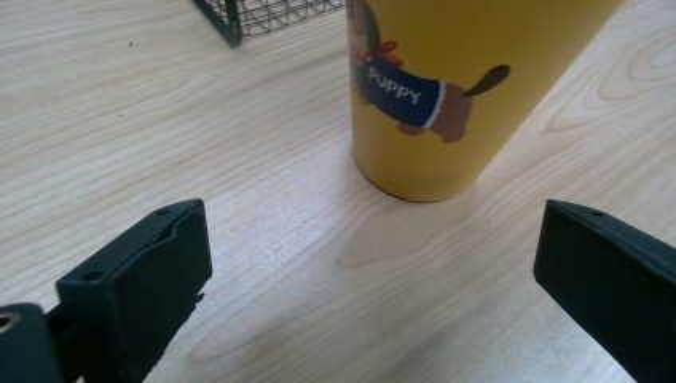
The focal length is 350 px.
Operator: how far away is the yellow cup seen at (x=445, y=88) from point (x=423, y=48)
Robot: 1.4 centimetres
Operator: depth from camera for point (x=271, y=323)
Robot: 12.1 centimetres
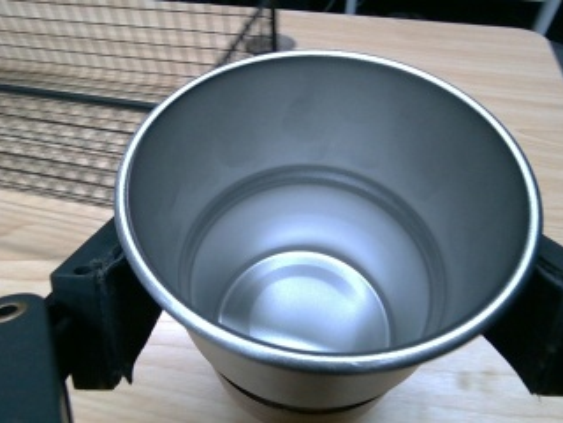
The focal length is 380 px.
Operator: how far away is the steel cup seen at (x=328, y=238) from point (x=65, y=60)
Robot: 34.0 centimetres
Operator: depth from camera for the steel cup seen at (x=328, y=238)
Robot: 12.4 centimetres
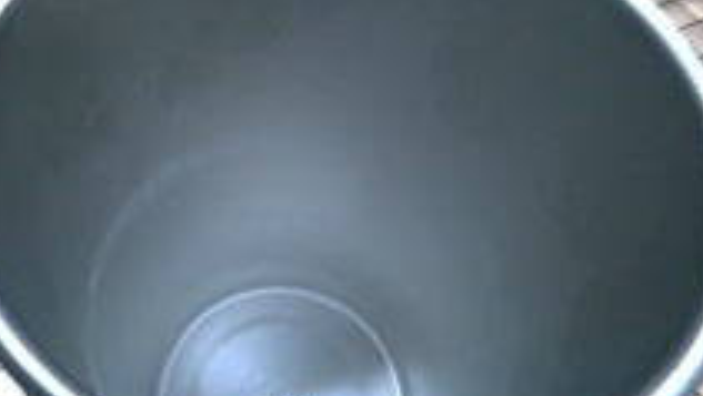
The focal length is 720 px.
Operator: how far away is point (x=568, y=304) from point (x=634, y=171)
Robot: 2.0 centimetres
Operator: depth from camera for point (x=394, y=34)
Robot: 12.0 centimetres
